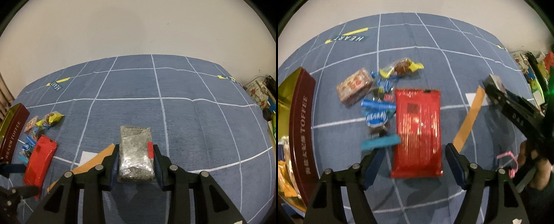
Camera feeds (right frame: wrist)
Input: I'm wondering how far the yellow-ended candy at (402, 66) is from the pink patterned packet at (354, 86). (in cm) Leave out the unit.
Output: 6.9
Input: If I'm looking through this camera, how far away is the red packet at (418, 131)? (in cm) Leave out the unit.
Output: 12.0
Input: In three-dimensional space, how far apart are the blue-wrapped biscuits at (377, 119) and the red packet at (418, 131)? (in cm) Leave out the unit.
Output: 4.8
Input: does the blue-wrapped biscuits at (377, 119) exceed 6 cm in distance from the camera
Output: yes
